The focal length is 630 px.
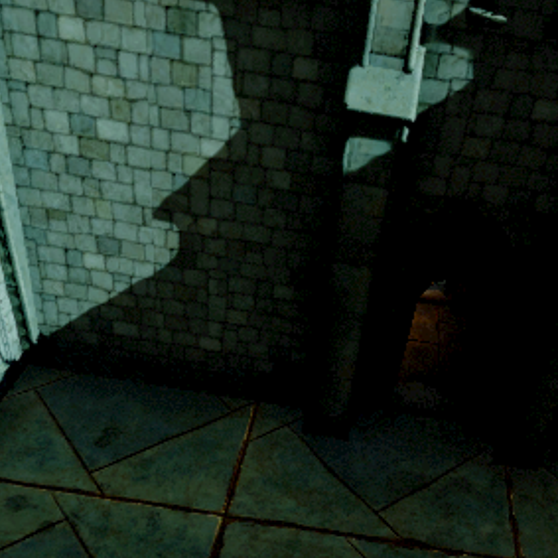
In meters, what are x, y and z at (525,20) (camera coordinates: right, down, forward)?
(2.97, -3.03, 7.67)

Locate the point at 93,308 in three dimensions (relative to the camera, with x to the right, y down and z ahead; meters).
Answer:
(-2.96, 0.55, 10.76)

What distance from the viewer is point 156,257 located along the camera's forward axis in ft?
33.1

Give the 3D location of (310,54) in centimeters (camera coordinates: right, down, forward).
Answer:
(45, -276, 836)

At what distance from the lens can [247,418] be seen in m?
10.4

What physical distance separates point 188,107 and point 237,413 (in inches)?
188

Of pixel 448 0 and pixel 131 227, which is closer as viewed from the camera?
pixel 448 0

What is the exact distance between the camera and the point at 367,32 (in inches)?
300

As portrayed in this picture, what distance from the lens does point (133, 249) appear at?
33.2ft

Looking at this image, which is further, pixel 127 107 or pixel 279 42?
pixel 127 107

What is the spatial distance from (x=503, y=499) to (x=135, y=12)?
335 inches

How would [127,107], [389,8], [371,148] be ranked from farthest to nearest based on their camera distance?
[127,107] → [371,148] → [389,8]

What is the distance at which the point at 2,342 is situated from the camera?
35.2 feet

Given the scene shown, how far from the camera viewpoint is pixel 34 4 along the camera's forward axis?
8.74 metres

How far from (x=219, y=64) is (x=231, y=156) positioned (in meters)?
1.18

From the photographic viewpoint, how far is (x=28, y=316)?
10.7 m

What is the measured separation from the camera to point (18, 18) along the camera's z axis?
29.0ft

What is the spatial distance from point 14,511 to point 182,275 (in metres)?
4.10

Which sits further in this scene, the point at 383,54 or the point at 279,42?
the point at 279,42

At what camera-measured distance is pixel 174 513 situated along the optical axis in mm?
8763

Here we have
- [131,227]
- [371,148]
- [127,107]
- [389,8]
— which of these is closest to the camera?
[389,8]

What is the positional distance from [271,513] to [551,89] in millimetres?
6821

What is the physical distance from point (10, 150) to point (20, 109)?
0.65 meters
